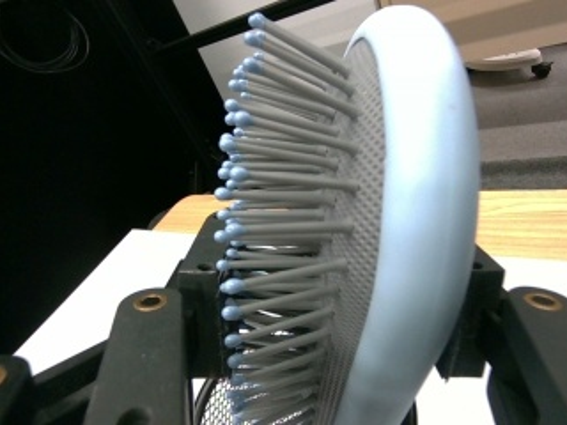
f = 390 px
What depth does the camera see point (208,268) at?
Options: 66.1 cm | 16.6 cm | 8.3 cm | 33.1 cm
8.3 cm
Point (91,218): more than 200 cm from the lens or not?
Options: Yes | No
No
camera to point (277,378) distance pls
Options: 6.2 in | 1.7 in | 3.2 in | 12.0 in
3.2 in
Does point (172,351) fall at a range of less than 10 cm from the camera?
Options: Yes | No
Yes
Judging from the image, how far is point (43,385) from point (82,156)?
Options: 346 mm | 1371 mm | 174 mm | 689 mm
1371 mm
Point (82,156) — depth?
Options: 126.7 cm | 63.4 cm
126.7 cm
